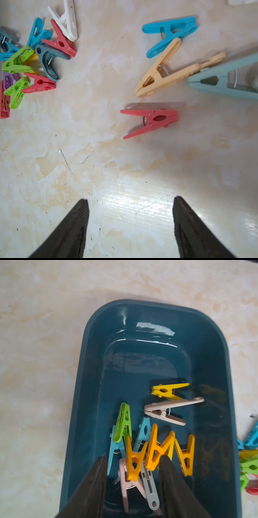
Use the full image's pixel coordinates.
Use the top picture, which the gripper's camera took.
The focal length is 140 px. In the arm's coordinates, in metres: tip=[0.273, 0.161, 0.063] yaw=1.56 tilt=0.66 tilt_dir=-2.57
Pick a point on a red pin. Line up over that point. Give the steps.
Red pin: pixel (150, 119)
Going straight down, the gripper lands at: (154, 183)
Offset right in the image ≈ -0.001 m
Offset up in the image ≈ 0.060 m
Image right, in the arm's axes = (cos(yaw), sin(yaw)) = (cos(1.56), sin(1.56)) = (0.011, 1.000)
Image up, in the arm's axes = (-sin(yaw), cos(yaw)) = (-1.000, 0.011)
Move = offset right · image right + offset up · image up = -0.001 · (0.011, 1.000) + 0.060 · (-1.000, 0.011) = (-0.060, 0.000) m
Target = tip + move = (0.273, 0.161) + (-0.060, 0.000) = (0.213, 0.161) m
Length of the move = √((-0.060)² + 0.000²) = 0.060 m
Already lined up (within 0.02 m)? 0.060 ≥ 0.02, so no
